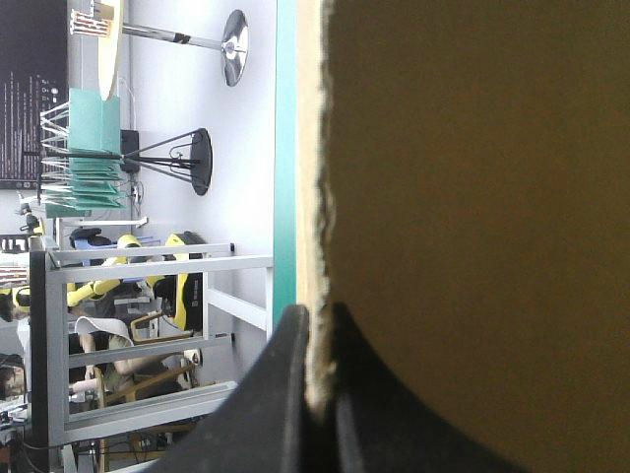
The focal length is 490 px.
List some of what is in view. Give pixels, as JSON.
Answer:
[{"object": "board", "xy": [472, 197]}]

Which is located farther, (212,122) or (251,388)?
(212,122)

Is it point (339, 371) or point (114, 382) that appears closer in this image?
point (339, 371)

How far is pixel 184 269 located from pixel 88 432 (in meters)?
0.667

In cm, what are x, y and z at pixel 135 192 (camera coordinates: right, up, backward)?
(-157.2, 17.6, -437.6)

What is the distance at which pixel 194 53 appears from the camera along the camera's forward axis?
342.8 cm

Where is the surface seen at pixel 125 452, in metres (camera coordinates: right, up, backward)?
(-1.014, -1.316, -2.690)

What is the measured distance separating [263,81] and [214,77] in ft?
2.236

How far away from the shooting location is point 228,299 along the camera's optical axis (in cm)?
284.5

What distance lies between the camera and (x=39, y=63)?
12.037ft

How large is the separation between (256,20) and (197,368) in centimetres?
226.6

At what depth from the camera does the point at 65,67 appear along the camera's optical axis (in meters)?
3.741

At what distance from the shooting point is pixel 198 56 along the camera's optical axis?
3356mm

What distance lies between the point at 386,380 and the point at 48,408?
6.241ft

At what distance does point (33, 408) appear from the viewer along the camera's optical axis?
1.599 metres

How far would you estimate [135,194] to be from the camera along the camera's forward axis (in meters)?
4.371

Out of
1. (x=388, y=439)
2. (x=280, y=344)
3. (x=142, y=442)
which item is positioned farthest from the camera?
(x=142, y=442)

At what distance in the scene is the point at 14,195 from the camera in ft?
11.611
